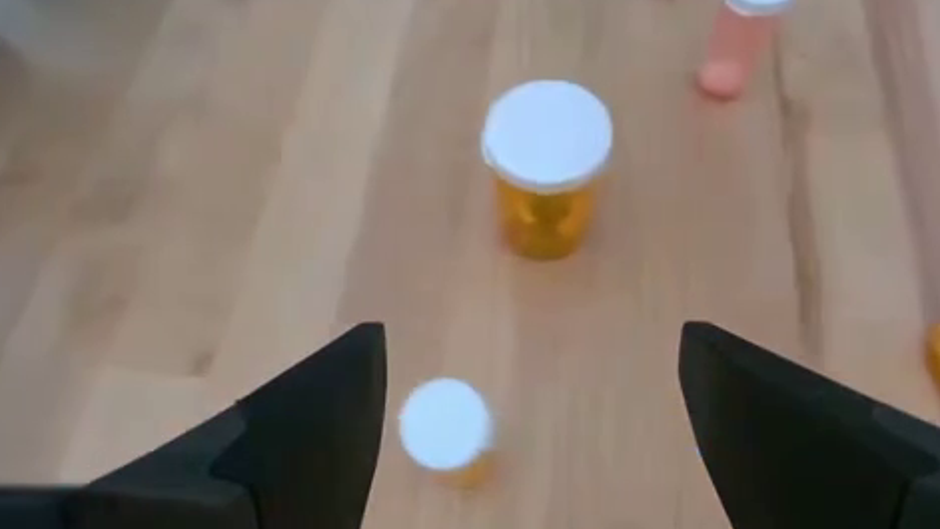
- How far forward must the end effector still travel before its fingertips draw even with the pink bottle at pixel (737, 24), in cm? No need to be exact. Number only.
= 19
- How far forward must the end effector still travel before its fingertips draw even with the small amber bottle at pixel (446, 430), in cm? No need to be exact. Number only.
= 6
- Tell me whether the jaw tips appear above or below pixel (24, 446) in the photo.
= above
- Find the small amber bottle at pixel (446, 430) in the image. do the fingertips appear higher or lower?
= higher
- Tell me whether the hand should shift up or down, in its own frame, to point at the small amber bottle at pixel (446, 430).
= down
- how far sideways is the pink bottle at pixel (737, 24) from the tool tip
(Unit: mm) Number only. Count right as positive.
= 96
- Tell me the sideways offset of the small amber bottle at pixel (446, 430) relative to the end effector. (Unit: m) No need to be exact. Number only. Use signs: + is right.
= -0.02
